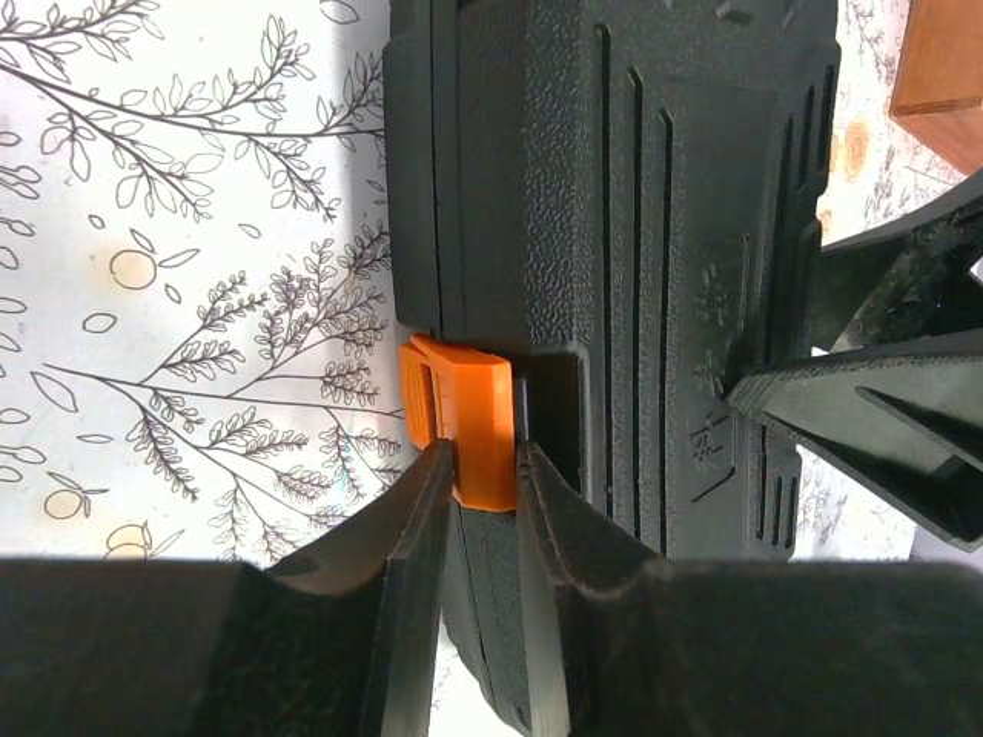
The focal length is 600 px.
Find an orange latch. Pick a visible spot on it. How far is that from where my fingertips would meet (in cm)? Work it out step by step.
Where the fingertips would meet: pixel (480, 451), depth ≈ 14.9 cm
Orange latch: pixel (455, 387), depth ≈ 13.4 cm
Forward = object depth − fingertip depth = 13.4 − 14.9 = -1.5 cm
Right of the fingertips ≈ -0.5 cm
Down from the fingertips ≈ -1.6 cm
Total distance = √(forward² + right² + down²) = √((-1.5)² + (-0.5)² + (-1.6)²) = 2.2 cm
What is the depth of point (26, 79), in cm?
11.4
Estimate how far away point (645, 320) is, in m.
0.148
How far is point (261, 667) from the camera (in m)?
0.037
